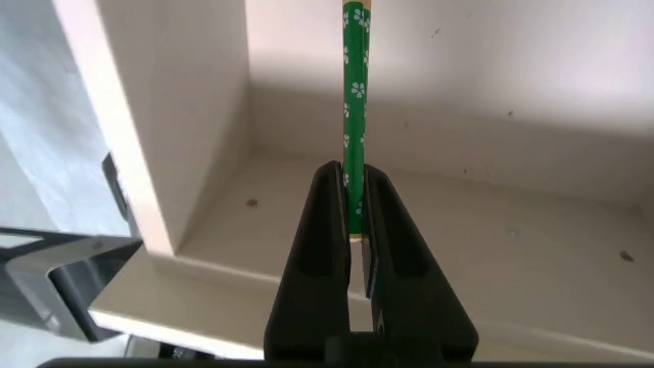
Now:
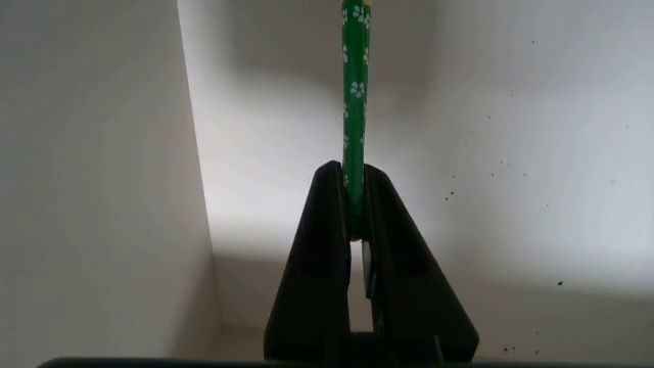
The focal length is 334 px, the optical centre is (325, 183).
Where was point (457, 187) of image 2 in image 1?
[437, 33]
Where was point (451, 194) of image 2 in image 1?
[432, 39]
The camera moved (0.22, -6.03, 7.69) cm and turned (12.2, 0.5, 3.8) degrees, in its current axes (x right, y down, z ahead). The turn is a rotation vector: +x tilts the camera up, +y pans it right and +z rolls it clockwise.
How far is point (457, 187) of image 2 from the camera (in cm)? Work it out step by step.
Match in image 1: (437, 33)
Lens distortion: small
With the camera's turn undone = (437, 33) rotated by (-12.2, -0.5, -3.8) degrees = (419, 106)
Shift in y = 106 - 187 = -81 px
Pixels from centre = 106 - 183 = -77 px
Depth = (focal length · move down - pixels from centre · move ahead) / shift = (334 · (-6.03) - (-77) · 7.69) / (-81) = (-2014.02 - (-592.13)) / (-81) = -1421.89 / (-81) = 17.6 cm
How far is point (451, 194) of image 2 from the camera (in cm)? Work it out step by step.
Match in image 1: (432, 39)
Lens distortion: small
With the camera's turn undone = (432, 39) rotated by (-12.2, -0.5, -3.8) degrees = (415, 111)
Shift in y = 111 - 194 = -83 px
Pixels from centre = 111 - 183 = -72 px
Depth = (focal length · move down - pixels from centre · move ahead) / shift = (334 · (-6.03) - (-72) · 7.69) / (-83) = (-2014.02 - (-553.68)) / (-83) = -1460.34 / (-83) = 17.6 cm
